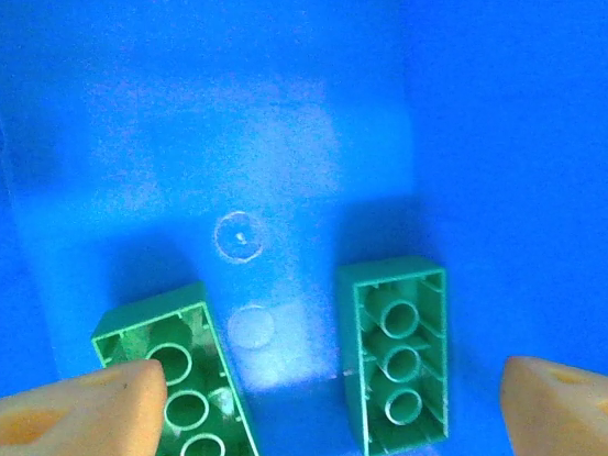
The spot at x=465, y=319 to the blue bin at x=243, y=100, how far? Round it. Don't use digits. Four inches
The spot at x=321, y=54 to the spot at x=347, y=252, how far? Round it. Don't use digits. Three inches
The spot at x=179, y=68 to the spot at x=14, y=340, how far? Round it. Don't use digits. Four inches
